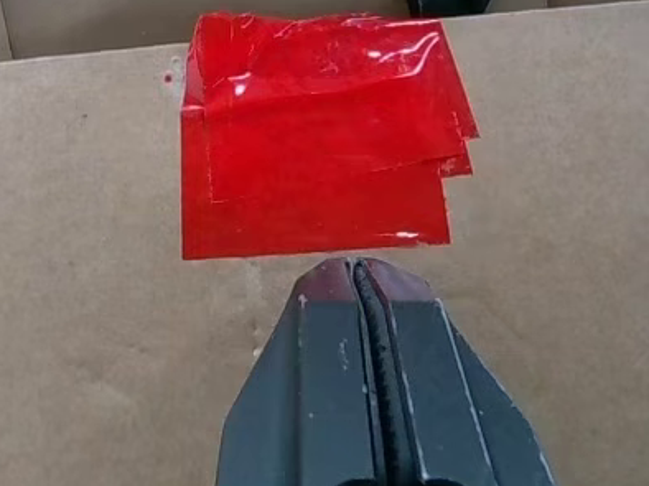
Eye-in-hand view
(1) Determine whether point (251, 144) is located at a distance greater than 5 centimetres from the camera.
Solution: Yes.
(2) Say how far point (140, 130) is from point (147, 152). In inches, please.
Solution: About 0.2 inches.
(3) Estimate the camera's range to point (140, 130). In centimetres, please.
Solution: About 11.8 centimetres.
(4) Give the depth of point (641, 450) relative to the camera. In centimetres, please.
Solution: About 9.8 centimetres.
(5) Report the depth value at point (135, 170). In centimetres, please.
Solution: About 11.4 centimetres.
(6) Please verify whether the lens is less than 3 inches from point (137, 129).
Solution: No.
